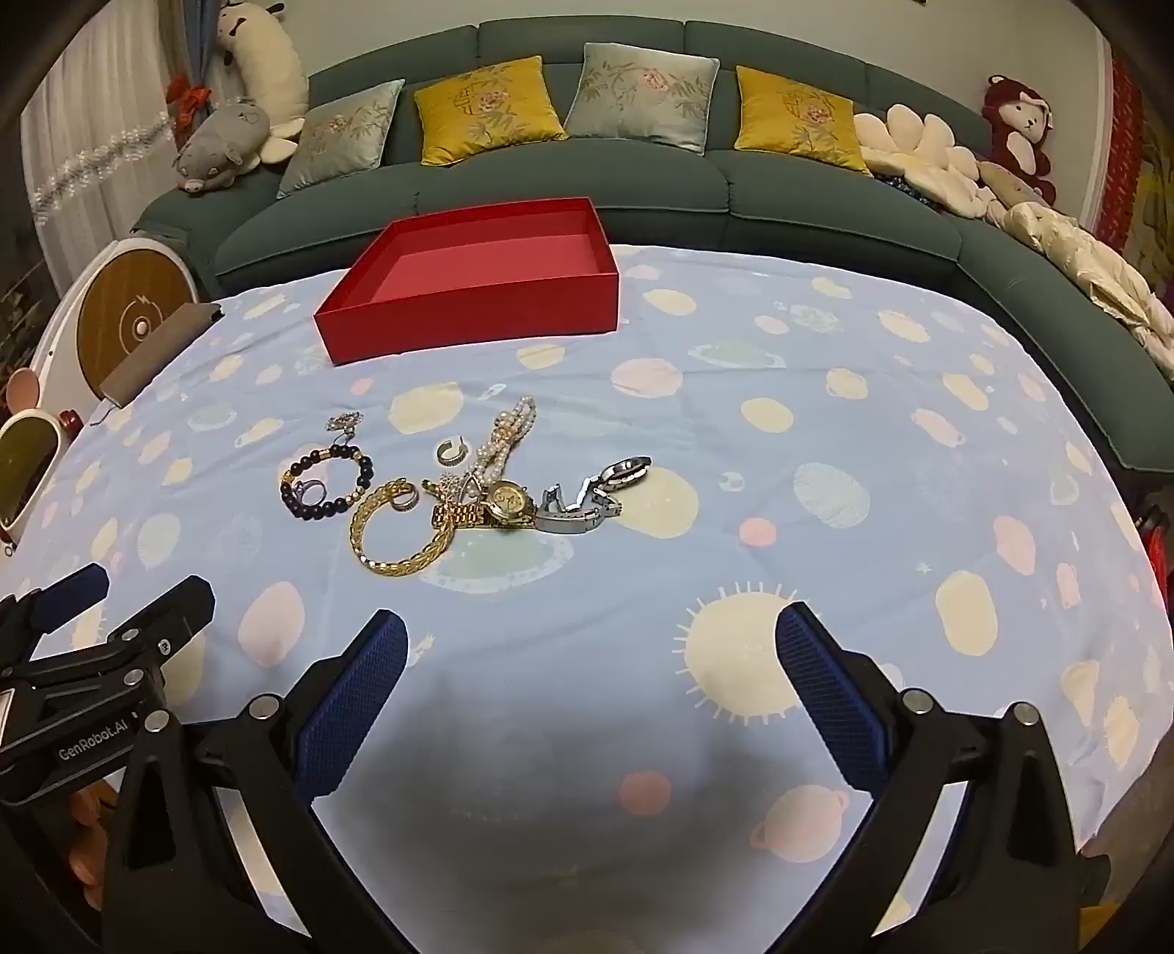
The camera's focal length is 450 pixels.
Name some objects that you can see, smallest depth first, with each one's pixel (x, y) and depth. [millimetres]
- gold wristwatch: [505, 504]; 215 mm
- gold bracelet: [401, 494]; 238 mm
- black bead bracelet: [293, 490]; 240 mm
- red box: [540, 268]; 422 mm
- light green floral pillow: [343, 136]; 949 mm
- yellow pillow: [464, 115]; 954 mm

